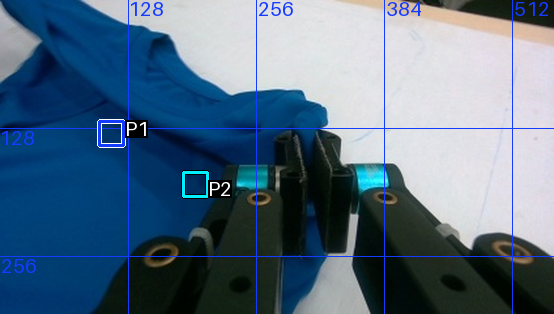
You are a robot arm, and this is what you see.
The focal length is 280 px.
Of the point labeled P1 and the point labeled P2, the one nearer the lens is the point labeled P2.
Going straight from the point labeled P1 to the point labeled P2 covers 7.8 cm.
